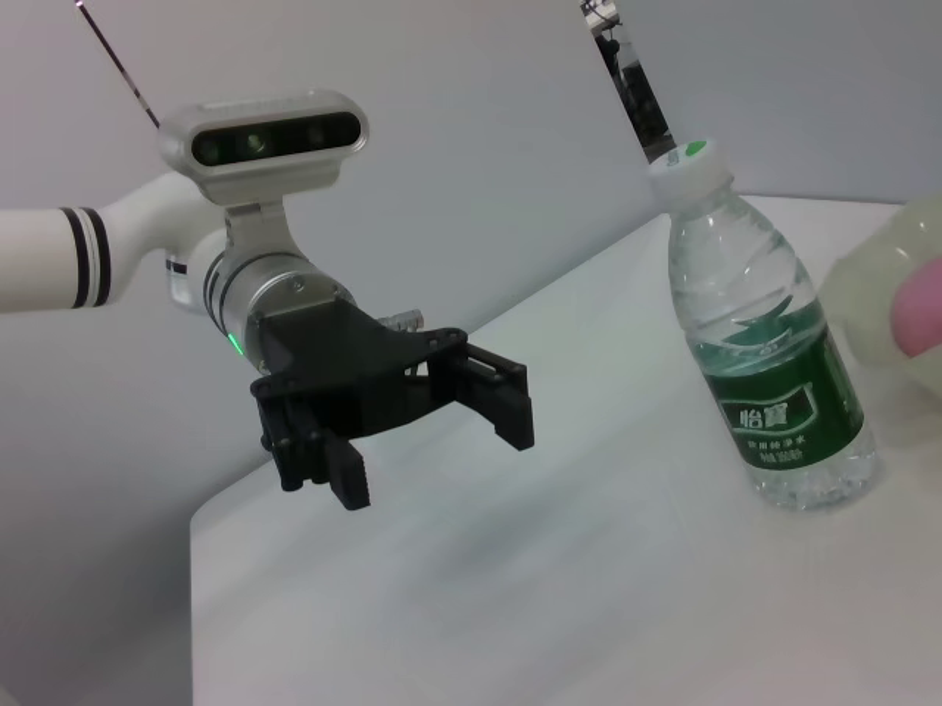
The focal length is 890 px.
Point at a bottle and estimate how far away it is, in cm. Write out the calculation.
Pixel: (751, 316)
Edge pixels: (681, 146), (828, 505)
Apparent size = √((828 − 681)² + (505 − 146)²) = 388 px
True size ≈ 18.3 cm
Distance = focal length × true size / apparent size = 890 × 18.3 / 388 = 42.0 cm
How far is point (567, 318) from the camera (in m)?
0.813
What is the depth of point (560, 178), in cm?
91.6
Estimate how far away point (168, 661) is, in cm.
87.3
